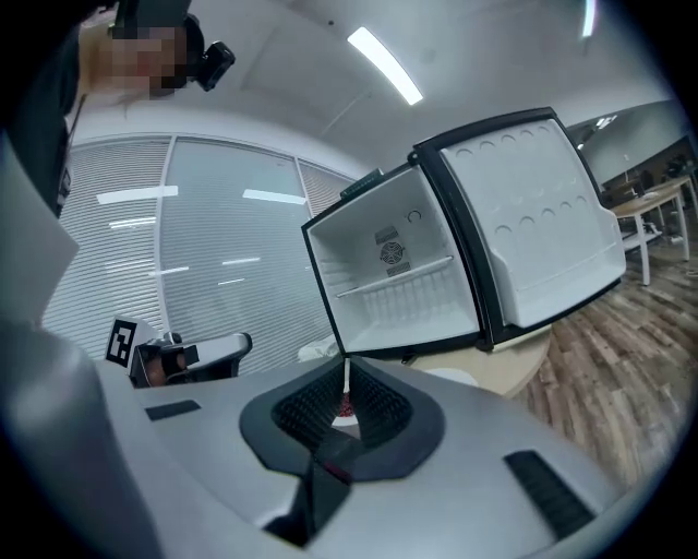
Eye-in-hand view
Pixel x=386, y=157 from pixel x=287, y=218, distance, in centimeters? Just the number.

285.7

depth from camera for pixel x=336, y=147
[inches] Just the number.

82.3

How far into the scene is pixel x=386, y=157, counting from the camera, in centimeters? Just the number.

286.3

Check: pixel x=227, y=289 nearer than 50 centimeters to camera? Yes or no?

No

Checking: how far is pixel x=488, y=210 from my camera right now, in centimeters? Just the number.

24.5

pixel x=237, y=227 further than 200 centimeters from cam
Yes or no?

No

